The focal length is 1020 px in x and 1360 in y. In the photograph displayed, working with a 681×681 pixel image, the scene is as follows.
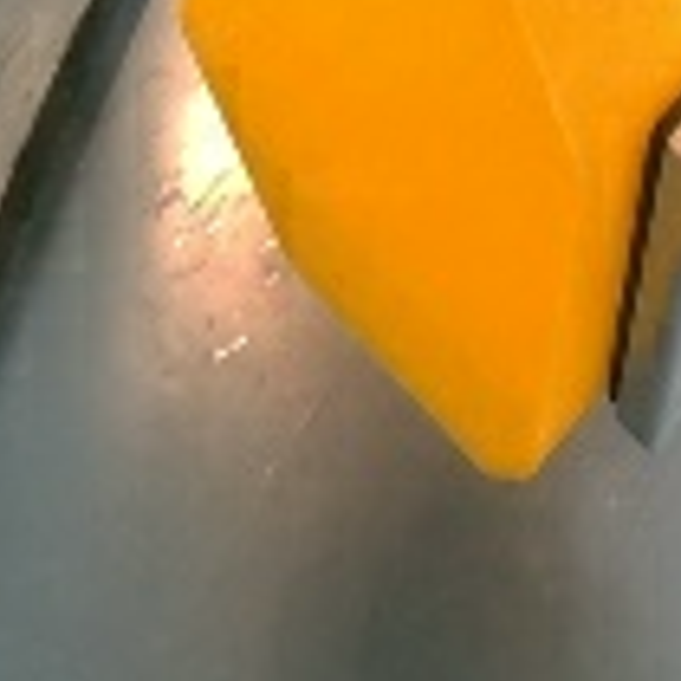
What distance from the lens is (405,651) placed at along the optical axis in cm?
17.4

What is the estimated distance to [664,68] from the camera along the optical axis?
114mm

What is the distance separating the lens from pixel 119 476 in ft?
0.638

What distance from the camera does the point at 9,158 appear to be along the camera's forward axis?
8.58 inches

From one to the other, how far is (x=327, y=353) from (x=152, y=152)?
5.9 cm

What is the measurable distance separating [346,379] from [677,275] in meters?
0.092

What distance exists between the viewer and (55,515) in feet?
0.629

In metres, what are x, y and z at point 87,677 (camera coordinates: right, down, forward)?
(-0.043, 0.044, 0.177)

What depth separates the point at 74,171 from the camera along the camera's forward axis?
23.1 centimetres

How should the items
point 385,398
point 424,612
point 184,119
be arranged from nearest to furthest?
1. point 424,612
2. point 385,398
3. point 184,119

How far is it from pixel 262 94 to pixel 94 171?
9.7 centimetres

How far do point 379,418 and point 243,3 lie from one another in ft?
0.251

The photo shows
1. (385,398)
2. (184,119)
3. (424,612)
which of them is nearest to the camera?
(424,612)

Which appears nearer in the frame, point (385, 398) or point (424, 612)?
point (424, 612)

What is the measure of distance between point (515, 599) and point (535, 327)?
6.2 centimetres

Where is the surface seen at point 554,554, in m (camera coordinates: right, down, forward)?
(0.039, 0.029, 0.180)

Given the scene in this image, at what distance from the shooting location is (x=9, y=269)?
219 mm

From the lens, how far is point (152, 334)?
0.209m

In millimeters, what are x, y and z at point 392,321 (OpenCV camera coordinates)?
(8, -2, 145)

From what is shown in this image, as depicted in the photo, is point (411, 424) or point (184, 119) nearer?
point (411, 424)

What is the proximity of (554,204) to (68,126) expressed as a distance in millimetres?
151

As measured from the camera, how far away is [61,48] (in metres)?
0.232
